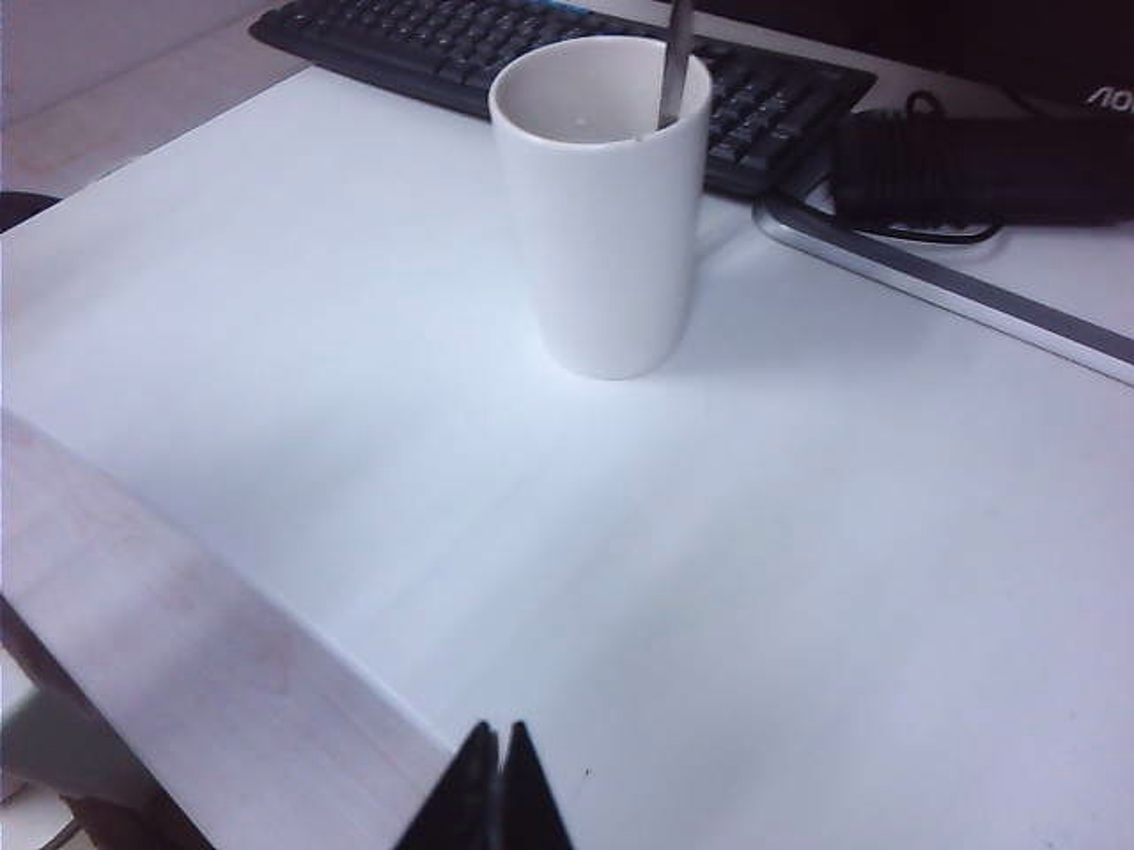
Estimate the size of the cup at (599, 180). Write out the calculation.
Real size ≈ 14.1 cm
Endpoints: (599, 36), (599, 376)
Size in pixels = 376 - 36 = 340 px
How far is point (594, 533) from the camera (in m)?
0.317
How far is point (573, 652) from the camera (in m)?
0.285
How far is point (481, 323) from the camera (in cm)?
40.2
